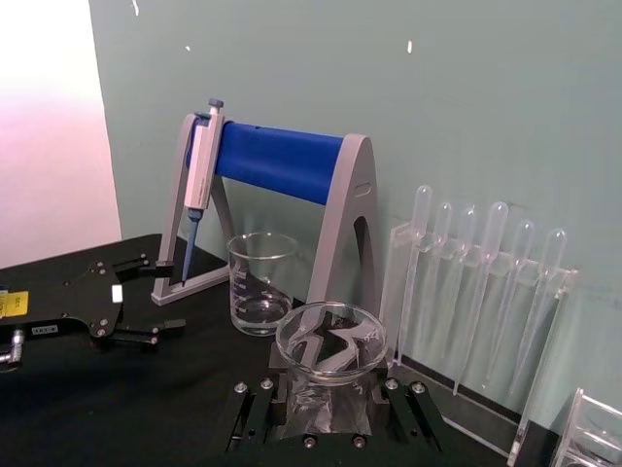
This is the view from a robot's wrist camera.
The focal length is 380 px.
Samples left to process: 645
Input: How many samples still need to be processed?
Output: 645 samples
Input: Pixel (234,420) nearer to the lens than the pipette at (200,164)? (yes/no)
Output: Yes.
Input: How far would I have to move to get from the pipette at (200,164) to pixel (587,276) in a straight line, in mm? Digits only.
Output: 426
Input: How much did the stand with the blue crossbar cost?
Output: The photo doesn't show what the stand cost, so I can't tell.
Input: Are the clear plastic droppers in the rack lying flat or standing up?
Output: They're standing up in the rack, with their bulbs at the top.
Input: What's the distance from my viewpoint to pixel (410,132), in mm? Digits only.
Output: 418
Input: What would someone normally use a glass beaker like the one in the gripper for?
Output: It's normally used for holding, mixing or pouring liquids in a lab.
